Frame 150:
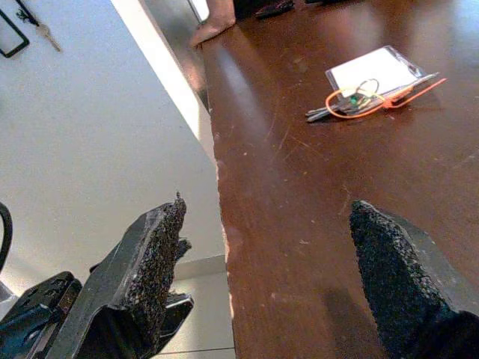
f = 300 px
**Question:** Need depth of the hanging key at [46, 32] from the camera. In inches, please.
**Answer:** 25.5

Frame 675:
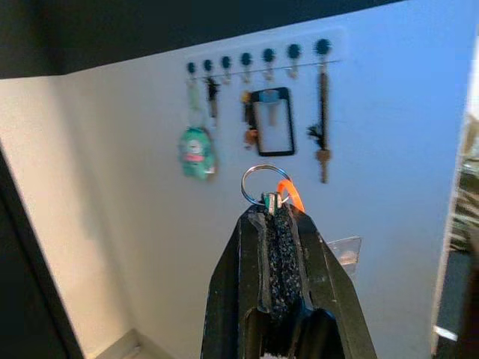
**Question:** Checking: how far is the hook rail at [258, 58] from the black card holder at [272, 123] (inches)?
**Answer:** 4.0

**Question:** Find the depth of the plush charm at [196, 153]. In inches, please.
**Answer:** 22.8

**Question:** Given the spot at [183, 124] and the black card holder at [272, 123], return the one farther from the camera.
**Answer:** spot at [183, 124]

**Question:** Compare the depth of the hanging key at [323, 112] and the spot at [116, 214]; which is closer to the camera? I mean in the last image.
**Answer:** hanging key at [323, 112]

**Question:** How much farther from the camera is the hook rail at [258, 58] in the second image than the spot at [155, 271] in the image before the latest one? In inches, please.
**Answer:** 15.1

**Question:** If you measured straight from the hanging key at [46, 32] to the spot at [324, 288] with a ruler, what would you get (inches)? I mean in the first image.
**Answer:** 30.0

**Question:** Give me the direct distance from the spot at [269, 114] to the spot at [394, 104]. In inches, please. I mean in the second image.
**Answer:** 6.9

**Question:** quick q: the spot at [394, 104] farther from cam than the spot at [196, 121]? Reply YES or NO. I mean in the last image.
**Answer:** NO

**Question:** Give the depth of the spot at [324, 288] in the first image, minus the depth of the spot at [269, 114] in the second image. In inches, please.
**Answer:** -12.4

